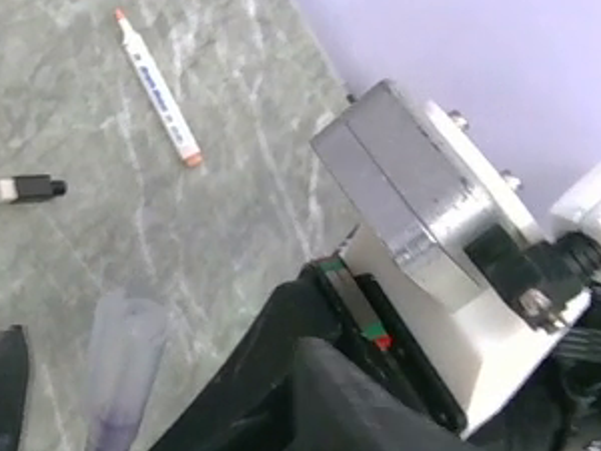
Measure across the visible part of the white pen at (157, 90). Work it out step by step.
True size ≈ 11.3 cm
Edges: (116, 12), (197, 165)
Size in pixels = √((197 - 116)² + (165 - 12)²) = 173 px
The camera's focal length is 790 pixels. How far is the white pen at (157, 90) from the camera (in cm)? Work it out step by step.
Depth = focal length × true size / size in pixels = 790 × 11.3 / 173 = 51.6 cm
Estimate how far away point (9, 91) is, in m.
0.452
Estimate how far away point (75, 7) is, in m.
0.496
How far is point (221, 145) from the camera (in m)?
0.552
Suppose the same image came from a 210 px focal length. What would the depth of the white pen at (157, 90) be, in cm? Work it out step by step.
Depth = focal length × true size / size in pixels = 210 × 11.3 / 173 = 13.7 cm
